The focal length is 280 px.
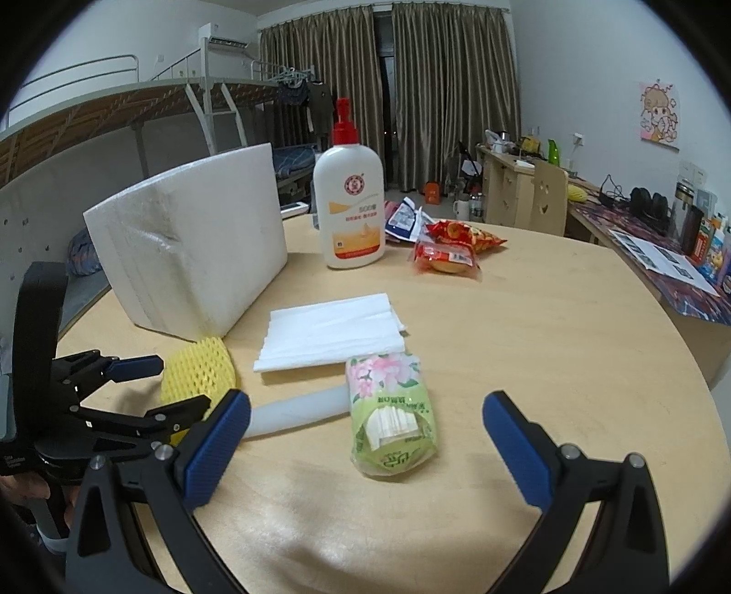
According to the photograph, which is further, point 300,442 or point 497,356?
point 497,356

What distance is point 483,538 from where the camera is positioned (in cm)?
10.3

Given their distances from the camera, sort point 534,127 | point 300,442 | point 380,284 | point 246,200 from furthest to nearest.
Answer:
point 534,127 > point 380,284 > point 246,200 > point 300,442

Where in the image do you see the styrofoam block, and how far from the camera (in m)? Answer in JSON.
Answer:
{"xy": [191, 247], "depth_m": 0.184}

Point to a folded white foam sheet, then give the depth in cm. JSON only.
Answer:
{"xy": [331, 331], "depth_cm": 22.9}

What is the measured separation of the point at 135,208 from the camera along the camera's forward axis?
0.493 ft

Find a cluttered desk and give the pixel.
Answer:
(663,247)

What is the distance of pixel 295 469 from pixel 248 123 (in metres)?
3.950

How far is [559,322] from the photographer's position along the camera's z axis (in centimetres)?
23.3

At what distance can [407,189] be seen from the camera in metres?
3.260

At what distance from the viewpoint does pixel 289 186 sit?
2811 millimetres

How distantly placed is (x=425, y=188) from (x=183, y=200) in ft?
10.208

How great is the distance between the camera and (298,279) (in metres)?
0.315

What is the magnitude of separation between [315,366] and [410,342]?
3.10 inches

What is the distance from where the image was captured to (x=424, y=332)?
23.5 centimetres

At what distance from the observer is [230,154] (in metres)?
0.204

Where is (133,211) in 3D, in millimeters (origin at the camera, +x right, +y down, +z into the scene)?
(-182, -78, 153)

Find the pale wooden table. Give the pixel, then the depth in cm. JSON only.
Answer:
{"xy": [572, 365], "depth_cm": 19.0}

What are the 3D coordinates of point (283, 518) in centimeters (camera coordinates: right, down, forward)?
(-4.5, 11.5, 11.9)

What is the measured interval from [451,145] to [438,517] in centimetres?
346.4

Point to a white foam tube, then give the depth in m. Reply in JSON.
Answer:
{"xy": [296, 413], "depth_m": 0.169}

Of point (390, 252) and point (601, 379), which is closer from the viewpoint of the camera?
point (601, 379)

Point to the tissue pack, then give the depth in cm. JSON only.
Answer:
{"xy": [390, 411], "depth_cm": 14.1}
